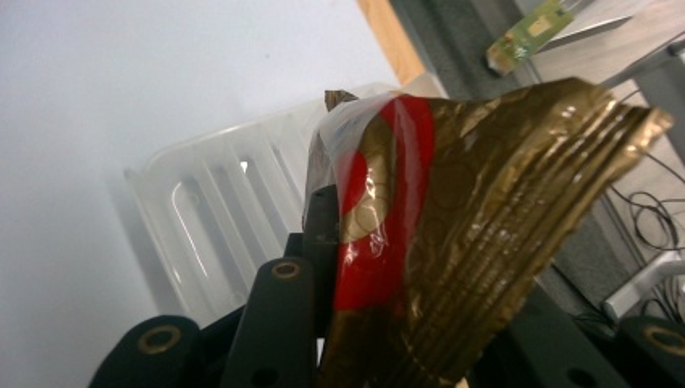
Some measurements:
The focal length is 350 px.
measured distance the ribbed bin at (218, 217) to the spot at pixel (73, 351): 0.131 metres
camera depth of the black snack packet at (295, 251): can't see any black snack packet
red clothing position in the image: no red clothing in view
